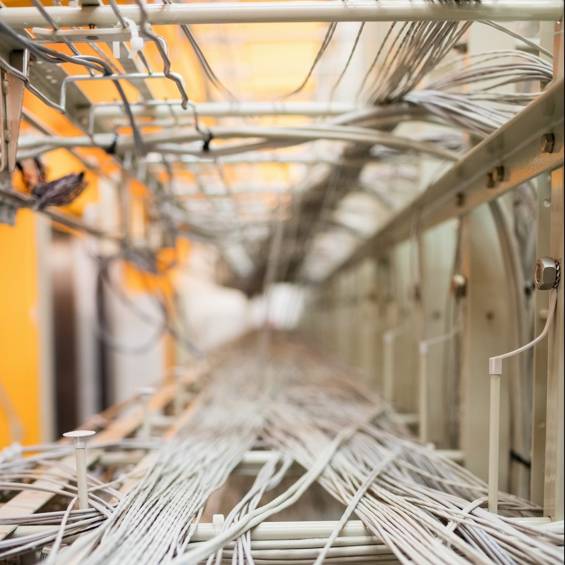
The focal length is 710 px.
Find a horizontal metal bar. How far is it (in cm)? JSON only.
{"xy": [226, 109], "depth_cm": 61.3}
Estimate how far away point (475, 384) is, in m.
0.600
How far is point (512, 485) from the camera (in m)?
0.574
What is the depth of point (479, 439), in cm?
59.4
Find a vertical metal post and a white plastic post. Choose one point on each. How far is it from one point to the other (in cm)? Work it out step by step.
Vertical metal post: pixel (541, 349), depth ≈ 50.1 cm
White plastic post: pixel (495, 406), depth ≈ 47.5 cm
Difference across the image ≈ 5.3 cm
Depth difference = 50.1 - 47.5 = 2.6 cm
Total distance = sqrt(difference across the image^2 + depth difference^2) = sqrt(5.3^2 + 2.6^2) = 5.9 cm
